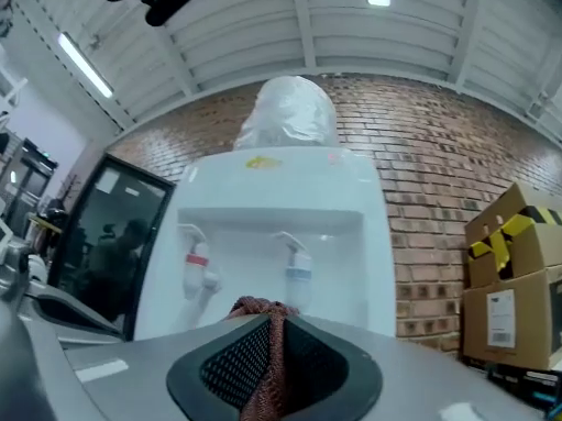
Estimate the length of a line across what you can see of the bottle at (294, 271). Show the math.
True size ≈ 2.3 cm
Opposite edges: (285, 273), (311, 268)
Size in the image = √((311 - 285)² + (273 - 268)²) = 26 px
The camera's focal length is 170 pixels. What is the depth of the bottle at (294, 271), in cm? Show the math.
Distance = focal length × true size / size in the image = 170 × 2.3 / 26 = 15.0 cm
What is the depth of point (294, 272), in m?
0.14
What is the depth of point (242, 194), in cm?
20.1
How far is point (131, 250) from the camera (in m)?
0.52
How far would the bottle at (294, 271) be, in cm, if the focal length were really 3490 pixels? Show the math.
Distance = focal length × true size / size in the image = 3490 × 2.3 / 26 = 308.7 cm
